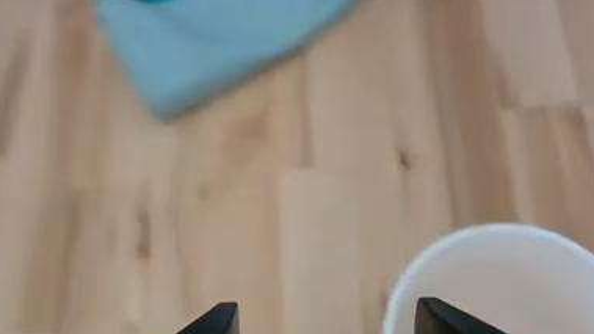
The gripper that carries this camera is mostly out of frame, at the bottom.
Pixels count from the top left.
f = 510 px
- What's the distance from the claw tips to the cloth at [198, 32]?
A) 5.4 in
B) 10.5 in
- B
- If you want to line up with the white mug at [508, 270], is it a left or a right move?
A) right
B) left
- A
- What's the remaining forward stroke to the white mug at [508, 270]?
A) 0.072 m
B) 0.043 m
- A
